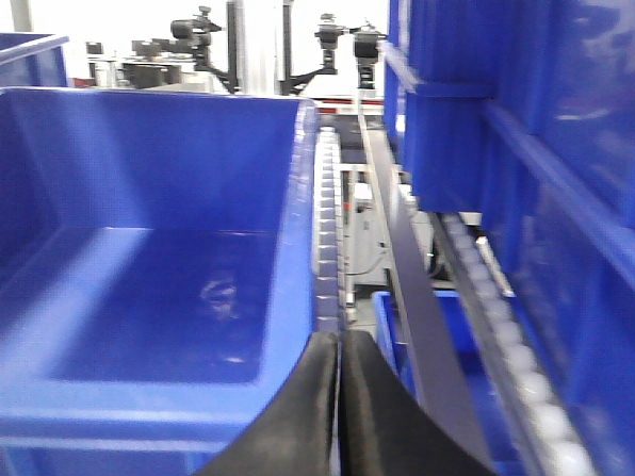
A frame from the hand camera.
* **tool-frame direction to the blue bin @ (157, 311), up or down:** Down
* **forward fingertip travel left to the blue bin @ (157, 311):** 355 mm
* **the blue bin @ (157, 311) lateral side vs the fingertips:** Left
